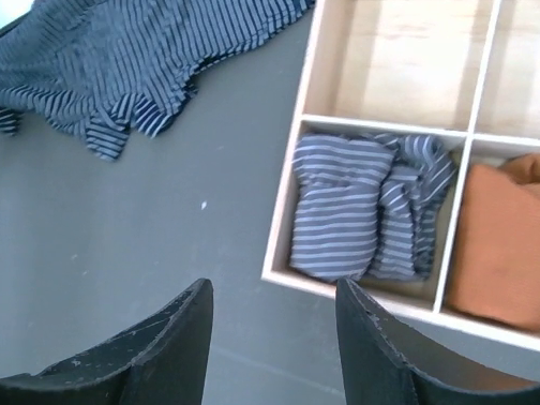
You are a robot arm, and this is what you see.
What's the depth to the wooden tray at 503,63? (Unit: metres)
0.283 metres
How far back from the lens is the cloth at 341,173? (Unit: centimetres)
26.8 centimetres
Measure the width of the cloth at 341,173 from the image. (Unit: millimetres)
52 millimetres
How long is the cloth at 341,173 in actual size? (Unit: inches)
3.6 inches
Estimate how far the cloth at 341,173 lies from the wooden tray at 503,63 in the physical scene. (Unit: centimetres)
13.7 centimetres
